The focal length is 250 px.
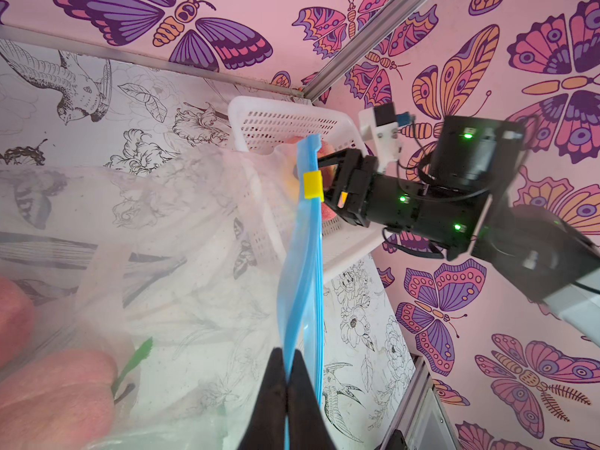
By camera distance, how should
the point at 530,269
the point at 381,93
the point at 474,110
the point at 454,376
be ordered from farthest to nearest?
the point at 454,376
the point at 381,93
the point at 474,110
the point at 530,269

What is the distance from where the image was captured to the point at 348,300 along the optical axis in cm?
54.3

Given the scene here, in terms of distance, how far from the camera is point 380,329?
596mm

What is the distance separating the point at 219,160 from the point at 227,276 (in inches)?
7.04

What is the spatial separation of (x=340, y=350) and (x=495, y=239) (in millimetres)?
335

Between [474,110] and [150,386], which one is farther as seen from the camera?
[474,110]

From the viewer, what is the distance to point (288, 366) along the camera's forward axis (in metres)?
0.083

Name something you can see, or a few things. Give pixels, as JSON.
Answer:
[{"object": "yellow slider", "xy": [312, 186]}, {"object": "clear bag", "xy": [173, 233]}]

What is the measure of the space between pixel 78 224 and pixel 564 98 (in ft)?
2.376

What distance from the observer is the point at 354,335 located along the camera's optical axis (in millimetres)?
524

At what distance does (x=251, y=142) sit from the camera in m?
0.425

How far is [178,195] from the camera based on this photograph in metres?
0.344

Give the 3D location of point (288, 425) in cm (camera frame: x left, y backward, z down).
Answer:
(0.3, -6.6, 4.8)

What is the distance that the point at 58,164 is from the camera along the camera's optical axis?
0.849 feet

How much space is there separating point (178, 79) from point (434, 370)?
2.765 feet

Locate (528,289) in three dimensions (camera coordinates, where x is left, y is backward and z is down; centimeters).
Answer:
(-20.3, -23.7, 5.4)

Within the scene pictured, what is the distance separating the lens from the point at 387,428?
516mm

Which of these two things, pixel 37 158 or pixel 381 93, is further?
pixel 381 93
